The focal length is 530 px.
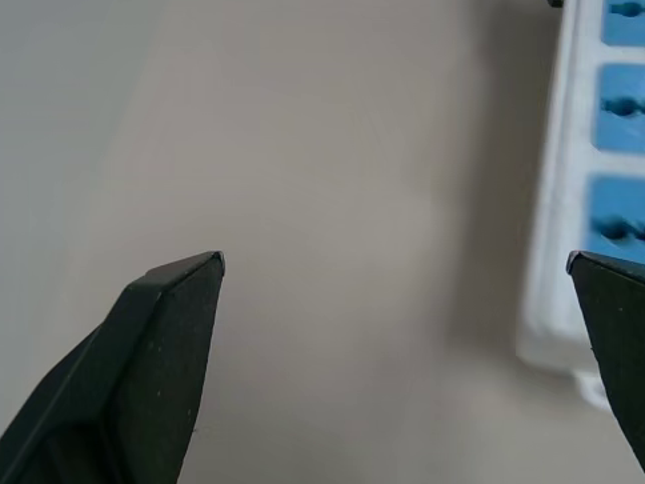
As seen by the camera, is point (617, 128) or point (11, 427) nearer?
point (11, 427)

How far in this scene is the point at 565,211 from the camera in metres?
0.155

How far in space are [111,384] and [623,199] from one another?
0.479 ft

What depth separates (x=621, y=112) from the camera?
0.169 m

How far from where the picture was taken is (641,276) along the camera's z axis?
0.258ft

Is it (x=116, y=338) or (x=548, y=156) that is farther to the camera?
(x=548, y=156)

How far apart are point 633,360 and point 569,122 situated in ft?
0.359

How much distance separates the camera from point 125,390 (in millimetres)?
64

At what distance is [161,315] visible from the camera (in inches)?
2.89

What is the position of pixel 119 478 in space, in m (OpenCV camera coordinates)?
(-0.024, 0.028, 0.064)

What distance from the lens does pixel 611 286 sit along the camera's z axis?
87mm

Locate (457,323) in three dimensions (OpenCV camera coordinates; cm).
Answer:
(4.9, 2.9, 18.8)

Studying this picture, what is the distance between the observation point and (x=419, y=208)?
0.216m

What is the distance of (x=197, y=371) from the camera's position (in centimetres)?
9.0

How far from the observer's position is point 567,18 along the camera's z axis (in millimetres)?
188

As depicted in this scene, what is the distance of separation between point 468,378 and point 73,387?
0.141 meters

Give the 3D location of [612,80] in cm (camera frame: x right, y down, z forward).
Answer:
(9.7, -5.4, 16.9)

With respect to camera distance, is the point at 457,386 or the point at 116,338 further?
the point at 457,386

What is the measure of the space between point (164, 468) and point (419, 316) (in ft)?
0.436

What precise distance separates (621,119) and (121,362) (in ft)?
0.534

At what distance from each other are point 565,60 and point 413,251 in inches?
3.47
